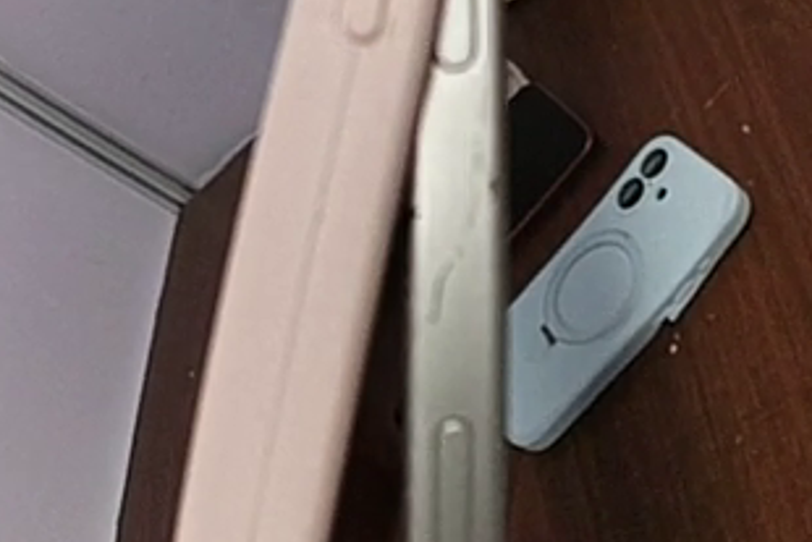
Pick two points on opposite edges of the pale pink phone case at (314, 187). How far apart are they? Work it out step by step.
True span ≈ 1.1 cm
Endpoints: (250, 174), (397, 204)
Span in pixels = √((397 - 250)² + (204 - 174)²) = 150 px
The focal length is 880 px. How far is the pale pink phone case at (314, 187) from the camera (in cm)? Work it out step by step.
Distance from the camera = focal length × true span / span in pixels = 880 × 1.1 / 150 = 6.5 cm
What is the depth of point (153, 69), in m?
0.877
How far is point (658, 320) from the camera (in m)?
0.363
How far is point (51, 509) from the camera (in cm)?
66.0
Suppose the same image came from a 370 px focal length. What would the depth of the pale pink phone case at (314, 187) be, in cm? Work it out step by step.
Distance from the camera = focal length × true span / span in pixels = 370 × 1.1 / 150 = 2.7 cm
